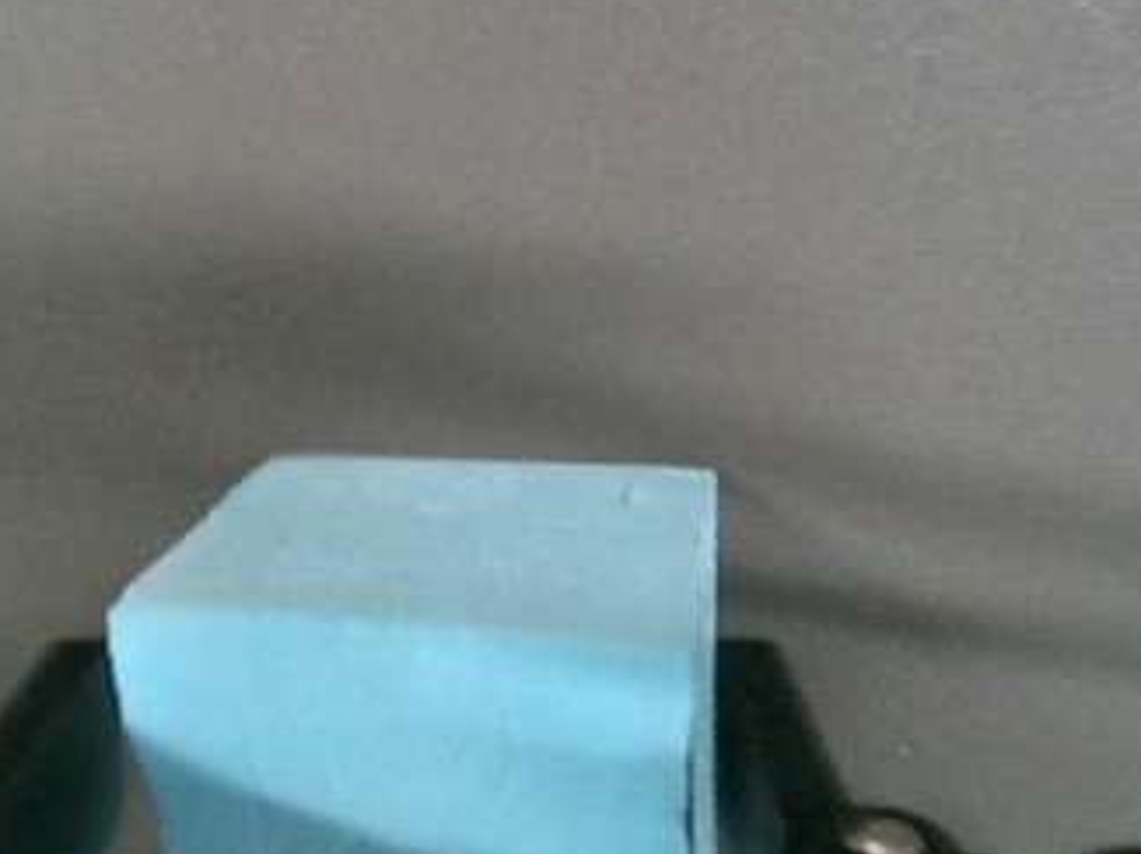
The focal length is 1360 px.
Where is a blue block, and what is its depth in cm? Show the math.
Pixel: (414, 684)
Edge pixels: (141, 764), (712, 764)
Span in the image = 712 - 141 = 571 px
Physical span ≈ 5.6 cm
Distance = focal length * physical span / span in the image = 1360 * 5.6 / 571 = 13.3 cm
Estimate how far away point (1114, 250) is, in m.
0.174
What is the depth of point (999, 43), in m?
0.173
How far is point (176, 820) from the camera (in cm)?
13.4
